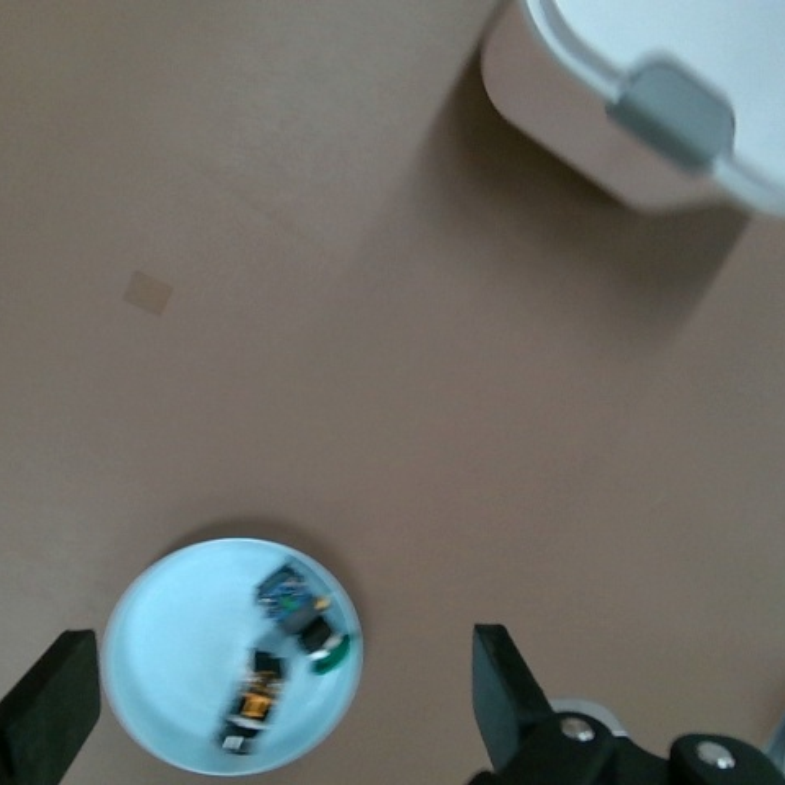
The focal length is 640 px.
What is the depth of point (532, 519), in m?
0.498
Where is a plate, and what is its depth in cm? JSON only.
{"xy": [169, 654], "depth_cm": 47.4}
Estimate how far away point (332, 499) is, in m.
0.479
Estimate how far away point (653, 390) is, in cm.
49.9
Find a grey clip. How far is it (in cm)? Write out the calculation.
Pixel: (676, 112)
Endpoints: (625, 77), (732, 152)
Size in pixels = √((732 - 625)² + (152 - 77)²) = 131 px
True size ≈ 6.9 cm
Distance = focal length × true size / size in pixels = 640 × 6.9 / 131 = 33.7 cm
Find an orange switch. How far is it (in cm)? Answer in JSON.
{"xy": [254, 705], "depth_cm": 45.4}
